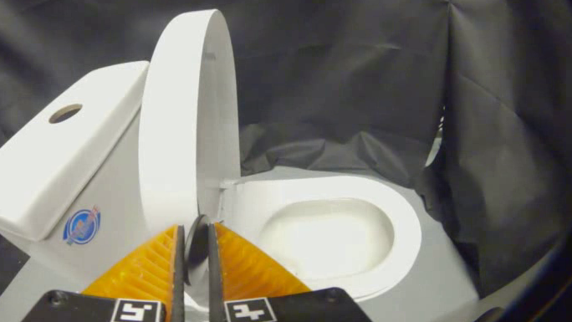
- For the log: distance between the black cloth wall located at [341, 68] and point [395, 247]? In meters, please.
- Approx. 0.791 meters.
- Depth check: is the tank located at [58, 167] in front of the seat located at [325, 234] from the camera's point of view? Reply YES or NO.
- YES.
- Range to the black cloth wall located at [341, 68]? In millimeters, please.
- Approx. 992 millimeters.
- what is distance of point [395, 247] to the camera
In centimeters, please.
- Approx. 46.8 centimeters.
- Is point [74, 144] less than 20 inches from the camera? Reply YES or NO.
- YES.
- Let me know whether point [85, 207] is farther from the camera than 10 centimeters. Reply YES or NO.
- YES.
